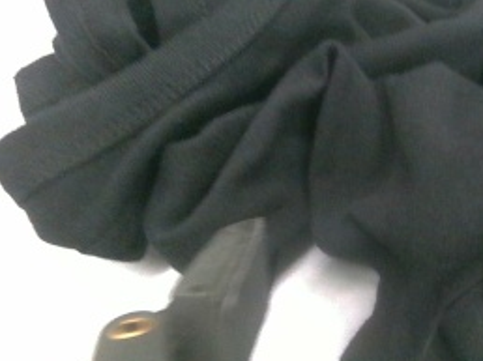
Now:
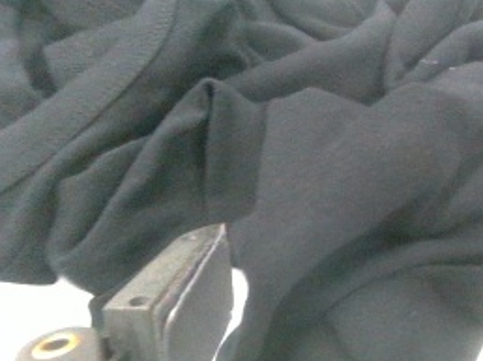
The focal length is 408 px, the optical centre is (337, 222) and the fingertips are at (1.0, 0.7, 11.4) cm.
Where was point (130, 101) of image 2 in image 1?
[245, 62]
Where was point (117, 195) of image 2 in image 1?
[228, 167]
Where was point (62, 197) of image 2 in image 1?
[169, 164]
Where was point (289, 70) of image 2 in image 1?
[400, 46]
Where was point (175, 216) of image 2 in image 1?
[278, 197]
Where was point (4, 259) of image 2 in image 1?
[98, 229]
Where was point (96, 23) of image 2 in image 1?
out of view
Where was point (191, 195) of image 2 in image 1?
[293, 176]
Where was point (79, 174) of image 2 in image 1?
[189, 140]
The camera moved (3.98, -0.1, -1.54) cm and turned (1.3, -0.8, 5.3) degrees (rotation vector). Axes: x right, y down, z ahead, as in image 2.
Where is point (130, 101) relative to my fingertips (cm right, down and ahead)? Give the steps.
In image 1: (245, 62)
Lens distortion: small
Corrected for the turn = (245, 62) rotated by (-1.3, 0.8, -5.3) degrees = (238, 82)
Disparity in x = 238 − 130 = 108 px
Pixels from centre = 238 − 337 = -99 px
Depth = (focal length × move right − pixels from centre × move ahead) ÷ disparity = (408 × 3.98 − (-99) × (-1.54)) ÷ 108 = (1623.84 − 152.46) ÷ 108 = 1471.38 ÷ 108 = 13.6 cm
Right of the camera = (x − centre x) × depth ÷ focal length = (130 − 337) × 13.6 ÷ 408 = -6.9 cm
Down from the camera = (y − centre y) × depth ÷ focal length = (101 − 222) × 13.6 ÷ 408 = -4.0 cm
From the fingertips = (right, down, depth) − fingertips = (-6.9, -4.0, 13.6) − (1.0, 0.7, 11.4) = (-7.9, -4.7, 2.2) cm
Between the fingers? no
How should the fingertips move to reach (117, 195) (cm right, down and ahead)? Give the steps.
In image 1: (228, 167)
Lens distortion: small
Corrected for the turn = (228, 167) rotated by (-1.3, 0.8, -5.3) degrees = (230, 187)
Disparity in x = 230 − 117 = 113 px
Pixels from centre = 230 − 337 = -107 px
Depth = (focal length × move right − pixels from centre × move ahead) ÷ disparity = (408 × 3.98 − (-107) × (-1.54)) ÷ 113 = (1623.84 − 164.78) ÷ 113 = 1459.06 ÷ 113 = 12.9 cm
Right of the camera = (x − centre x) × depth ÷ focal length = (117 − 337) × 12.9 ÷ 408 = -7.0 cm
Down from the camera = (y − centre y) × depth ÷ focal length = (195 − 222) × 12.9 ÷ 408 = -0.9 cm
From the fingertips = (right, down, depth) − fingertips = (-7.0, -0.9, 12.9) − (1.0, 0.7, 11.4) = (-8.0, -1.6, 1.5) cm
Between the fingers? no
